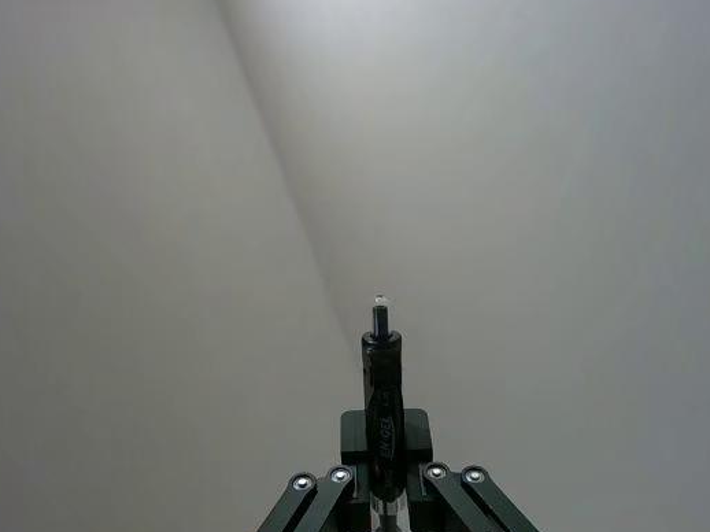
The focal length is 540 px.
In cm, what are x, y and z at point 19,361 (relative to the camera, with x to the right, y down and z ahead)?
(-41.3, 11.8, 67.4)

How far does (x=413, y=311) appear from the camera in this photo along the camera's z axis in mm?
651

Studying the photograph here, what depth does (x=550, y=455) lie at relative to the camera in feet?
1.607

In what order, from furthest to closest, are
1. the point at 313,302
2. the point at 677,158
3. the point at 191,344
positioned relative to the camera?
1. the point at 313,302
2. the point at 191,344
3. the point at 677,158

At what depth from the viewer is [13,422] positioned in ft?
2.162

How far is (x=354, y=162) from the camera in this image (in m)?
0.679

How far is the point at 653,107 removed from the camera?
1.038 ft

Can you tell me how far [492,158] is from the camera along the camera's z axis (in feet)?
1.518

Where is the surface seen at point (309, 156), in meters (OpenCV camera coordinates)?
(-0.066, -0.159, 0.788)

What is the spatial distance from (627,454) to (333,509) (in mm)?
364

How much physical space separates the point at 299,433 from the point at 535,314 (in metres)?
0.475

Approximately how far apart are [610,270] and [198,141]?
0.647 meters

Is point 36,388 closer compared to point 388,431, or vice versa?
point 388,431

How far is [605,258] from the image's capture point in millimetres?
381

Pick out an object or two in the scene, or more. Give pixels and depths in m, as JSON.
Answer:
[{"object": "pen", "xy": [381, 379], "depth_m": 0.142}]

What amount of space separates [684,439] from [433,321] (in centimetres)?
29.7

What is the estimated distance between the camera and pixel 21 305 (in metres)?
0.686

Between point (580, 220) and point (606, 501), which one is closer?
point (580, 220)
